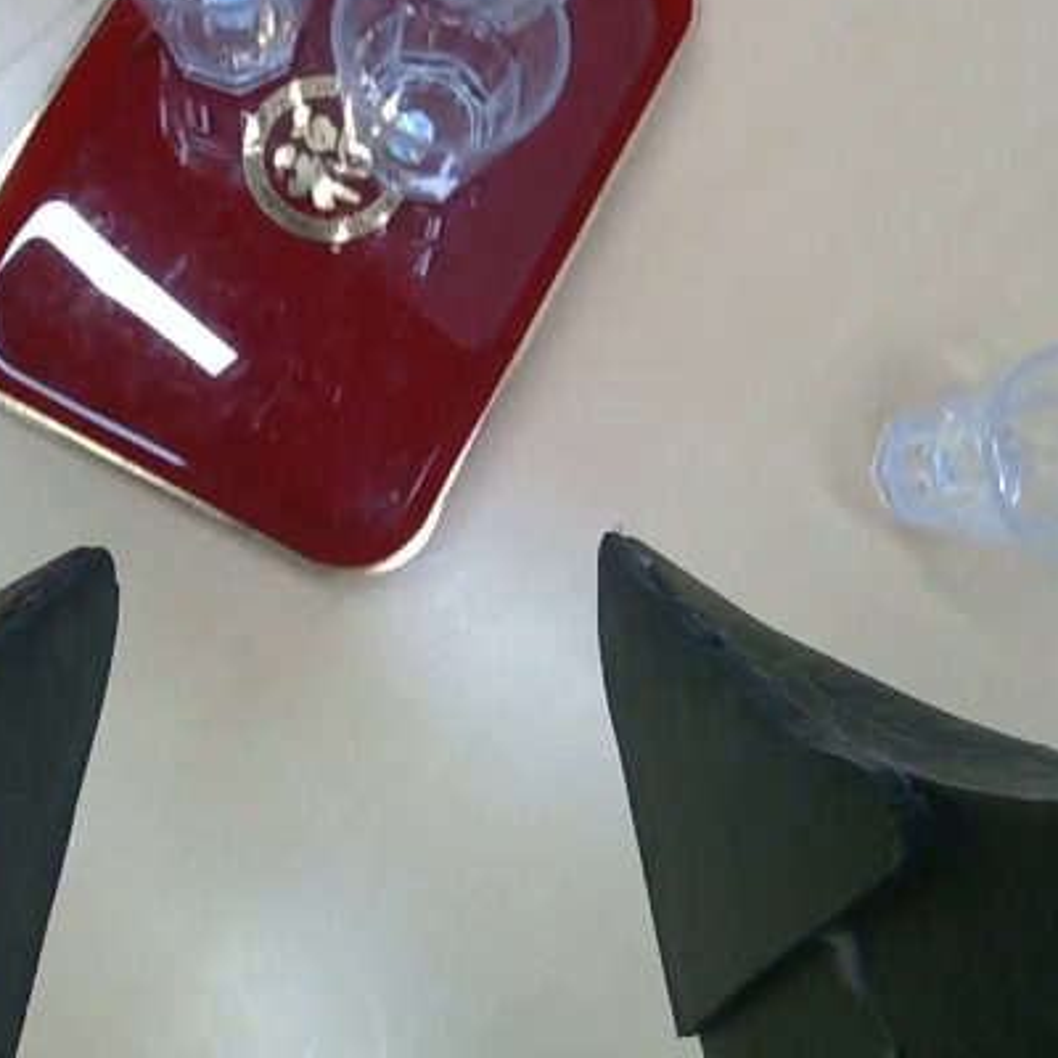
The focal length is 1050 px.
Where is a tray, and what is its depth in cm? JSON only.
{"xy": [183, 292], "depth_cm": 33.3}
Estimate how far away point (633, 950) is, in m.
0.331
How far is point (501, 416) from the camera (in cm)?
34.3
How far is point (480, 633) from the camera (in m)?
0.336
